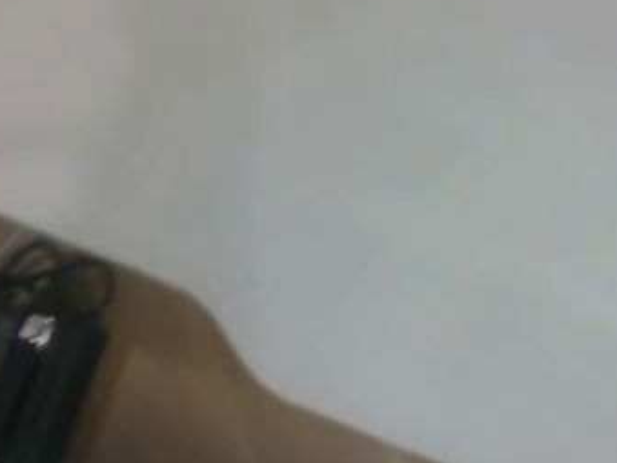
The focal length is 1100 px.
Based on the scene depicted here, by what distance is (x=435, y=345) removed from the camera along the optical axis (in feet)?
1.425

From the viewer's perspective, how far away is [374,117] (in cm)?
46.0

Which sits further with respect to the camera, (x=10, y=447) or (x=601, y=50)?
(x=10, y=447)

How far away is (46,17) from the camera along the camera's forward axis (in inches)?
19.62

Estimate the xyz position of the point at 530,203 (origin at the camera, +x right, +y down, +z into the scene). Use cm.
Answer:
(8.9, -1.1, 44.0)

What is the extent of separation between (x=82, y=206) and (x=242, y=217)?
6.9 cm

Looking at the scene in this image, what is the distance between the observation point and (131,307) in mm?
1567

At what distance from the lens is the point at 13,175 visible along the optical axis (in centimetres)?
48.4

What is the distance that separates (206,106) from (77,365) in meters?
1.149

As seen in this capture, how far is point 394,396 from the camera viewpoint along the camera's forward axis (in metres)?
0.433

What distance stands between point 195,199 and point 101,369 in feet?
3.715

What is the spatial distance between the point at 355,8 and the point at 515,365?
0.166 metres

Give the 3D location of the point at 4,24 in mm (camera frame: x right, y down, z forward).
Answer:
(-132, -90, 501)

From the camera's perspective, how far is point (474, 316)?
43.4cm

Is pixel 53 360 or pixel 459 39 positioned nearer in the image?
pixel 459 39

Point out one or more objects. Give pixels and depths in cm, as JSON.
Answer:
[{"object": "table", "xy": [557, 161], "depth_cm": 44.2}]

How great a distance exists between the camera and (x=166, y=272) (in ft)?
1.514
